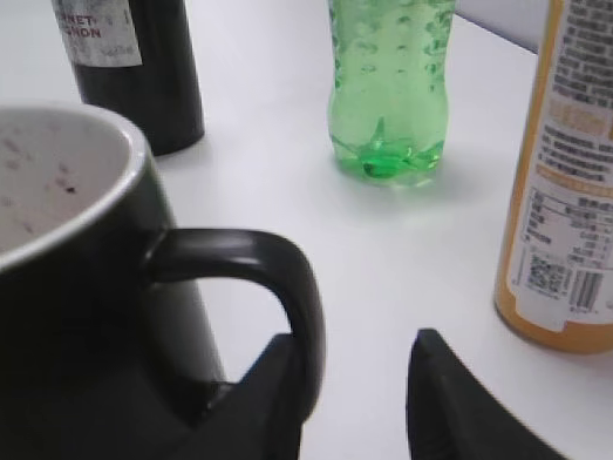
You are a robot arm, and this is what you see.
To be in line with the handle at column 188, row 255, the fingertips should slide 3.2 cm left.
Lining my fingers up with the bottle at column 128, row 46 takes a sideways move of 10.3 cm left.
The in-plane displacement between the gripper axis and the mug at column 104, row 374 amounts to 4.6 cm left and 1.1 cm up.
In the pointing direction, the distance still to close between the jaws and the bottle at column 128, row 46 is 19.1 cm.
